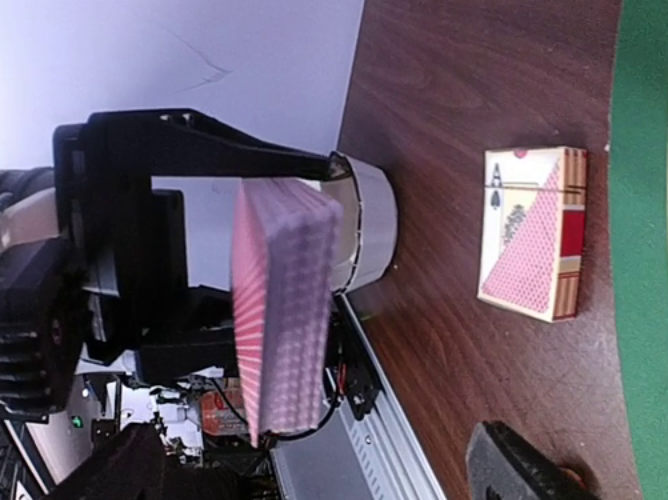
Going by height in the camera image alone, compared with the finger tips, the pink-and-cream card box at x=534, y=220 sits higher.
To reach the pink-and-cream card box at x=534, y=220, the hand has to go right.
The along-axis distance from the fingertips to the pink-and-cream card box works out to 13.9 cm.
